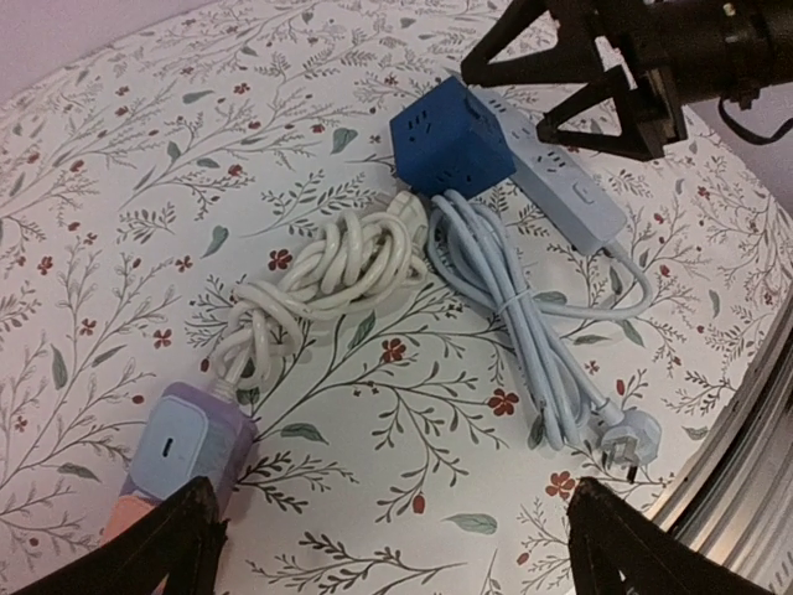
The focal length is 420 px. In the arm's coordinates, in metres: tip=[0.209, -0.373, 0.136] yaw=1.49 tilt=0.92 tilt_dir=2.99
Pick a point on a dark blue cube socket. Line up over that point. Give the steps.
Dark blue cube socket: pixel (447, 139)
Spot straight below the gripper: (368, 502)
Offset right in the picture ~ 0.037 m
Offset up in the picture ~ 0.196 m
Picture right, in the arm's axes = (cos(yaw), sin(yaw)) = (cos(1.49), sin(1.49)) = (0.081, 0.997)
Picture up, in the arm's axes = (-sin(yaw), cos(yaw)) = (-0.997, 0.081)
Move = offset right * picture right + offset up * picture up = 0.037 * (0.081, 0.997) + 0.196 * (-0.997, 0.081) = (-0.192, 0.053) m
Target = tip + move = (0.209, -0.373) + (-0.192, 0.053) = (0.017, -0.320) m
Length of the move = sqrt((-0.192)**2 + 0.053**2) = 0.199 m
Lined up to begin with (within 0.02 m)? 0.199 >= 0.02, so no
